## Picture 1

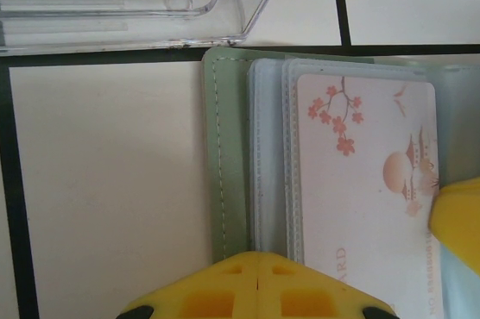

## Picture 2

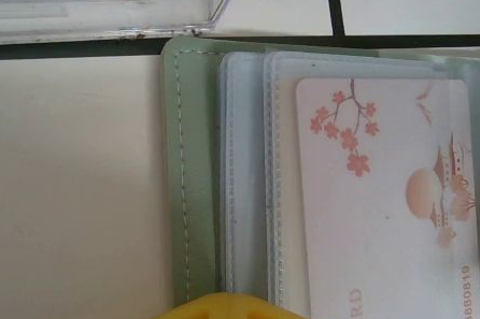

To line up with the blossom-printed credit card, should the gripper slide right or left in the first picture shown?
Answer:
right
